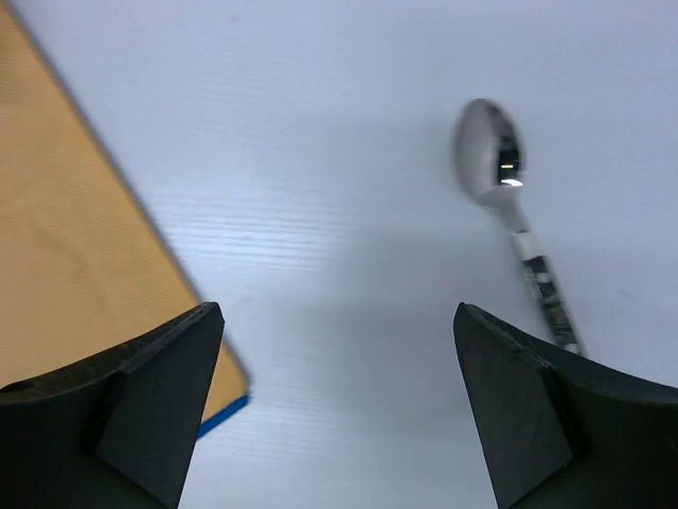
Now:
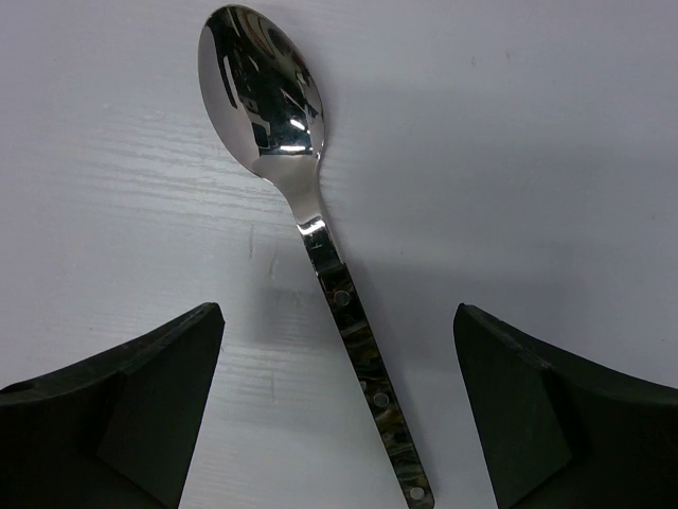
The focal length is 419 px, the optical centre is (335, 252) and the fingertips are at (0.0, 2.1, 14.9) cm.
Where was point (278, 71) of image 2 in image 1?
[503, 136]
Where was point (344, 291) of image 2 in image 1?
[546, 273]
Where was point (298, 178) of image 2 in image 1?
[507, 199]
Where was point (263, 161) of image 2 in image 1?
[489, 190]
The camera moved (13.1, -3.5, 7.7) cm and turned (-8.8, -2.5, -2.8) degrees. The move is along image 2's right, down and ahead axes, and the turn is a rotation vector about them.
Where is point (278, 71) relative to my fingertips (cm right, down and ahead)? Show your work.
Same point in image 1: (503, 136)
Lens distortion: small
Without the rotation = (503, 136) rotated by (8.8, 2.5, 2.8) degrees = (542, 70)
Shift in x = 542 - 278 = 264 px
Pixels from centre = 542 - 335 = 207 px
Depth = (focal length * move right - pixels from centre * move ahead) / shift = (419 * 13.1 - 207 * 7.7) / 264 = (5488.9 - 1593.9) / 264 = 3895 / 264 = 14.8 cm
Right of the camera = (x - centre x) * depth / focal length = (278 - 335) * 14.8 / 419 = -2.0 cm
Down from the camera = (y - centre y) * depth / focal length = (71 - 252) * 14.8 / 419 = -6.4 cm
Offset = (right, down, depth) - fingertips = (-2.0, -6.4, 14.8) - (0.0, 2.1, 14.9) = (-2.0, -8.5, -0.1) cm
Would the fingertips close on that exact spot? no
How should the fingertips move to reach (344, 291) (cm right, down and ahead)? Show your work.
Same point in image 1: (546, 273)
Lens distortion: small
Without the rotation = (546, 273) rotated by (8.8, 2.5, 2.8) degrees = (570, 219)
Shift in x = 570 - 344 = 226 px
Pixels from centre = 570 - 335 = 235 px
Depth = (focal length * move right - pixels from centre * move ahead) / shift = (419 * 13.1 - 235 * 7.7) / 226 = (5488.9 - 1809.5) / 226 = 3679.4 / 226 = 16.3 cm
Right of the camera = (x - centre x) * depth / focal length = (344 - 335) * 16.3 / 419 = 0.4 cm
Down from the camera = (y - centre y) * depth / focal length = (291 - 252) * 16.3 / 419 = 1.5 cm
Offset = (right, down, depth) - fingertips = (0.4, 1.5, 16.3) - (0.0, 2.1, 14.9) = (0.4, -0.6, 1.4) cm
Would the fingertips close on that exact spot? maybe
